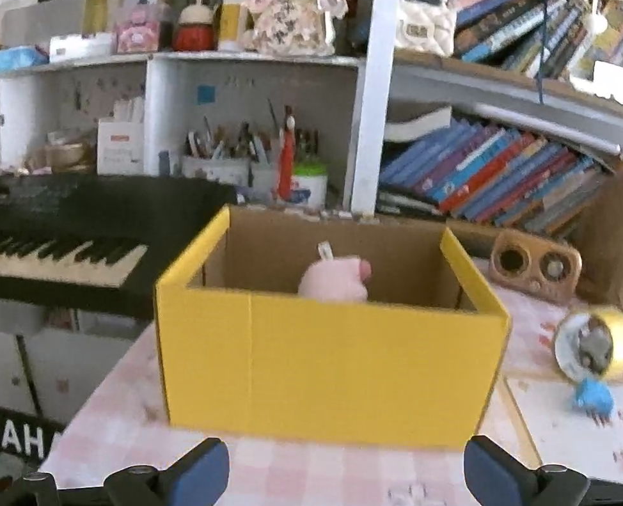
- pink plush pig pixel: (x=338, y=279)
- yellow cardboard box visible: YES.
